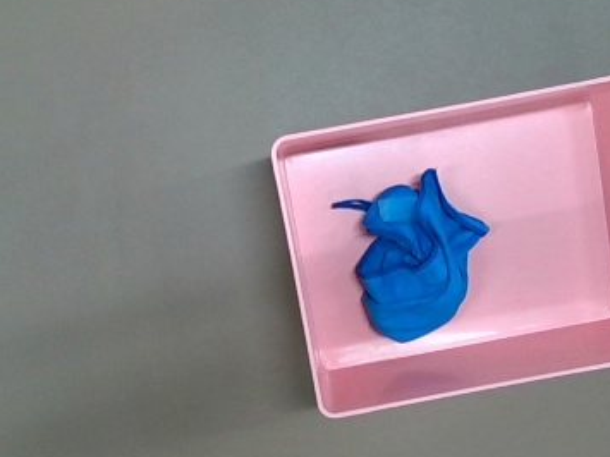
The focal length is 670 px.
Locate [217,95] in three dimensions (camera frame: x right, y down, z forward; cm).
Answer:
(-8.3, -12.5, 62.9)

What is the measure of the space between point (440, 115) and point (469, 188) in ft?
0.345

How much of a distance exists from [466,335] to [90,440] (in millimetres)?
391

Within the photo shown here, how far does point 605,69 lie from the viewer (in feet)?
2.108

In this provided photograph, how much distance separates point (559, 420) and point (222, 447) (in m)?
0.341

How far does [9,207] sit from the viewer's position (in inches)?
24.77

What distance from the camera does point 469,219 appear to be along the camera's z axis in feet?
2.060

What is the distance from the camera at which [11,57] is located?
0.617 meters

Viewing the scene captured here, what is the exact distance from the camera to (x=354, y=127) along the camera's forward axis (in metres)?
0.567

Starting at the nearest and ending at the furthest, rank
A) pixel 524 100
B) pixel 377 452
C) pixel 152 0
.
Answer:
pixel 524 100 < pixel 152 0 < pixel 377 452

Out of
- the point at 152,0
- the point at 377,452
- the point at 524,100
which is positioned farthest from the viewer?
the point at 377,452

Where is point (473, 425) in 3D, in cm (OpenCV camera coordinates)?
(16.9, 19.8, 66.9)

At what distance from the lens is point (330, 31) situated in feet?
2.061

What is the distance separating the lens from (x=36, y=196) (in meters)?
0.630

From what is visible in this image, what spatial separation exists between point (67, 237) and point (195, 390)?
0.195 metres

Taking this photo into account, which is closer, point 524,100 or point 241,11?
point 524,100

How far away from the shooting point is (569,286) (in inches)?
25.99

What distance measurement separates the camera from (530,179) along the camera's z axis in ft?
2.130

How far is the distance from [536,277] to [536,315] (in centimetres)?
3.8

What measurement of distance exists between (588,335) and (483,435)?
0.469 feet

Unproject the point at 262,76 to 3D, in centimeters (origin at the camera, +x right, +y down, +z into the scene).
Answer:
(-4.1, -14.3, 62.9)

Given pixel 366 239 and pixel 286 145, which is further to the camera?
pixel 366 239

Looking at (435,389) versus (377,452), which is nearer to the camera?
(435,389)
